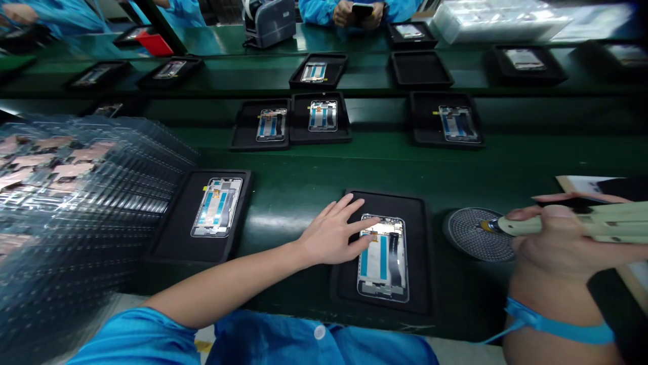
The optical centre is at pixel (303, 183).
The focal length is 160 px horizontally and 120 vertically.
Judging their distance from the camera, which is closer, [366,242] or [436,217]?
[366,242]

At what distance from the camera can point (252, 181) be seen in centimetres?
36.9

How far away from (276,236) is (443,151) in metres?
0.452

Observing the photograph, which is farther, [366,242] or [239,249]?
[239,249]

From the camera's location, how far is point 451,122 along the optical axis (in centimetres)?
40.9

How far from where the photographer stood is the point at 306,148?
0.402m

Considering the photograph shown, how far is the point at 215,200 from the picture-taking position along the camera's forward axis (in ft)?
1.123

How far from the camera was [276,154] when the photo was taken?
1.317 feet

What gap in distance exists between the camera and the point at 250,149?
40.9 centimetres

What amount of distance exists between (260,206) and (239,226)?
0.064 meters

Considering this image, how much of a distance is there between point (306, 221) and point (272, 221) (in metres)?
0.069

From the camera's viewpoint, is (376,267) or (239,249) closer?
(376,267)

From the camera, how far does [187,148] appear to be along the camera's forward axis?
1.239ft

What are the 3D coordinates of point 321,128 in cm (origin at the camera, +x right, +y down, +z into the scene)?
(4.7, -19.1, 42.3)

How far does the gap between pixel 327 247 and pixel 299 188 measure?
0.544ft

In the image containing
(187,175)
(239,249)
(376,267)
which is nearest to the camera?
(376,267)

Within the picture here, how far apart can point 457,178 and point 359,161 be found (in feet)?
0.686

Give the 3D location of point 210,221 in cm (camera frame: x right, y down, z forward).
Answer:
(-18.6, 9.9, 32.1)

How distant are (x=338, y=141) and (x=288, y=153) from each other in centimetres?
13.3

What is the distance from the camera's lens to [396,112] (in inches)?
18.58

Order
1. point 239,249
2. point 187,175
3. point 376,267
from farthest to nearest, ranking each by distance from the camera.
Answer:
1. point 187,175
2. point 239,249
3. point 376,267

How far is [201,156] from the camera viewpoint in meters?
0.409

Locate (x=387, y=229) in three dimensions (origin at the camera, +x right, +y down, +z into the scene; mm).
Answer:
(151, 110, 289)
